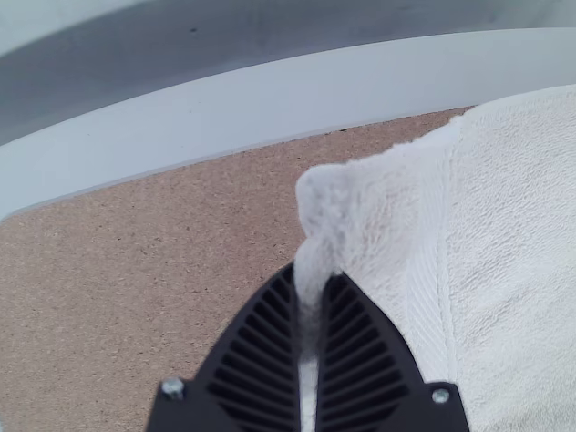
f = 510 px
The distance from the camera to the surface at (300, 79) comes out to 10.2 inches.
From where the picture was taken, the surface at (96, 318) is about 8.7 inches away.
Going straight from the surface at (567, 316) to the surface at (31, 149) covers 10.8 inches.
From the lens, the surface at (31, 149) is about 9.6 inches away.
